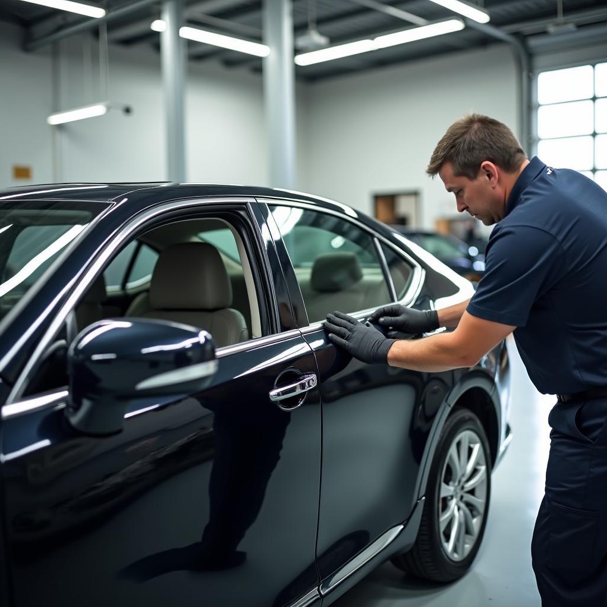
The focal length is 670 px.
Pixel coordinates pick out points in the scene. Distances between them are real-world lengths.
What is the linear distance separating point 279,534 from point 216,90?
15.7 m

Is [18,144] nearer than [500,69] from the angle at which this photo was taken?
Yes

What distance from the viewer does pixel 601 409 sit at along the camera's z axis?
170 cm

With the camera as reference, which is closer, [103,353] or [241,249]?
[103,353]

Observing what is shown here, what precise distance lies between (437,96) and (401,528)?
15.1 metres

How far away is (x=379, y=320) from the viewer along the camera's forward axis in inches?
82.9

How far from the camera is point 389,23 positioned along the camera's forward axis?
13597 millimetres

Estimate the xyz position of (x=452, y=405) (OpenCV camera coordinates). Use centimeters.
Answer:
(52, 36, 236)

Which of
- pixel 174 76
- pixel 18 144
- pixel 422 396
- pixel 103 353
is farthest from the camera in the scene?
pixel 18 144

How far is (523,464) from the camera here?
12.5 ft

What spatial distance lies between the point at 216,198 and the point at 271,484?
752mm

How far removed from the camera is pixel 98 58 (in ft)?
45.4

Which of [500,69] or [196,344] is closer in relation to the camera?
[196,344]

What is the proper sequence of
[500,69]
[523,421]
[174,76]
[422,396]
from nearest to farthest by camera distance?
1. [422,396]
2. [523,421]
3. [174,76]
4. [500,69]

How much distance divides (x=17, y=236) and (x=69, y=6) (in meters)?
8.92

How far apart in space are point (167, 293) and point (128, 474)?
917mm

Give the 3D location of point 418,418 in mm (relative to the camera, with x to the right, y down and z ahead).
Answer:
(370, 372, 2174)

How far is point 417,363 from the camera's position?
1.83 metres

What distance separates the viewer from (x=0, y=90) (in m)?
12.3

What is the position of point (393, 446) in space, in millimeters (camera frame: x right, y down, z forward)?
(277, 438, 2060)

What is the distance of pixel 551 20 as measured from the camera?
12676 mm

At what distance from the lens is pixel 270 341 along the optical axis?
1.70 meters

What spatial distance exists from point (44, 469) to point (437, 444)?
1502 mm
